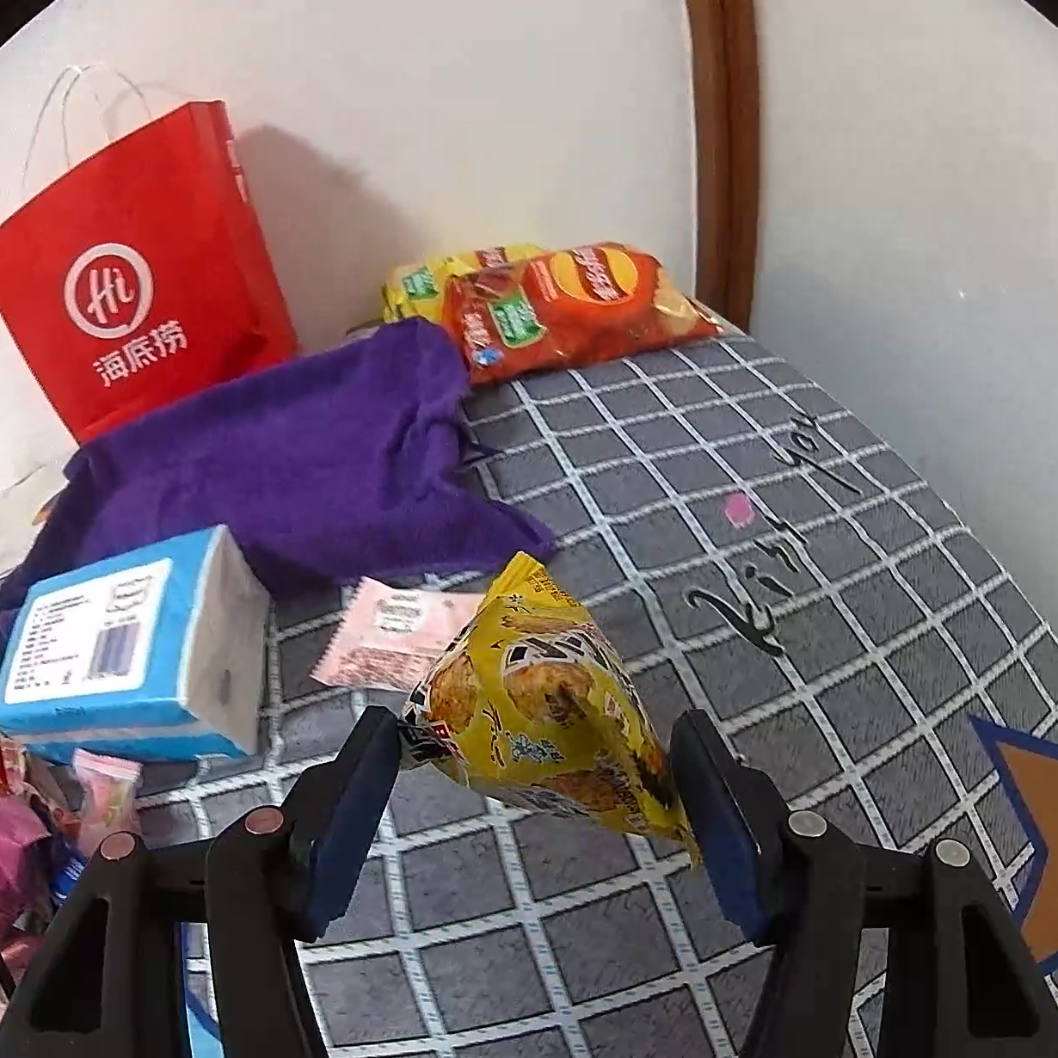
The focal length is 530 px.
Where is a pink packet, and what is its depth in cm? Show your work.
Position in the image: (397, 638)
Endpoints: (389, 691), (403, 589)
Size in pixels = √((403 − 389)² + (691 − 589)²) = 103 px
Physical size ≈ 4.3 cm
Depth = focal length × physical size ÷ size in pixels = 530 × 4.3 ÷ 103 = 22.1 cm
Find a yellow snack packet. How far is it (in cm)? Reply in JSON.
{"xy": [552, 711], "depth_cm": 9.0}
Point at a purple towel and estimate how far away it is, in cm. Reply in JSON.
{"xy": [303, 462], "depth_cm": 31.6}
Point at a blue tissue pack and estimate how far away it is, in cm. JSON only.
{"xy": [131, 651], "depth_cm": 16.5}
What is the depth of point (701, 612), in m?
0.218
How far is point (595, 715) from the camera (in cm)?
8.9
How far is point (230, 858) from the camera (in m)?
0.060
